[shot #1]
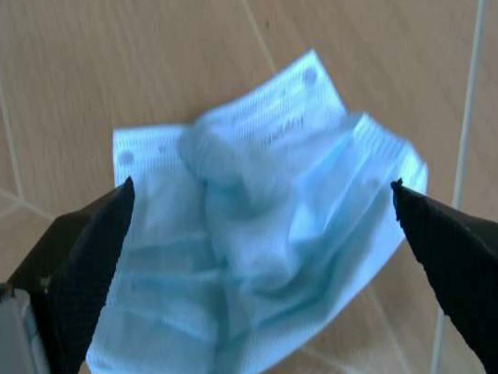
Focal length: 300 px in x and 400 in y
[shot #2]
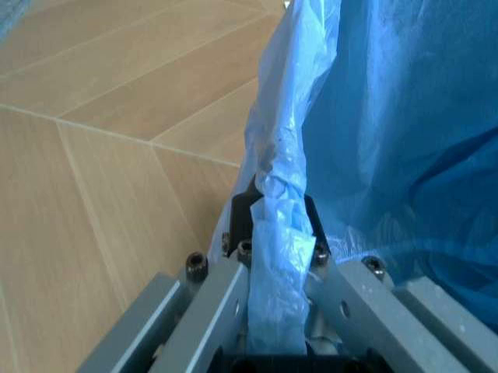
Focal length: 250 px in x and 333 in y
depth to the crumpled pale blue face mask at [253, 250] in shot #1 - 12 centimetres
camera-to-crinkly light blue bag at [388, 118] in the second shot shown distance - 18 centimetres
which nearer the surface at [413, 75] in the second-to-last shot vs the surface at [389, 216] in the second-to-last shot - the surface at [389, 216] in the second-to-last shot
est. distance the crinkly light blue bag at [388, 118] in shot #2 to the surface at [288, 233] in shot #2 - 14 centimetres
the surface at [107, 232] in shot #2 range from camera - 44 centimetres
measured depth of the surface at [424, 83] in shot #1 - 16 centimetres
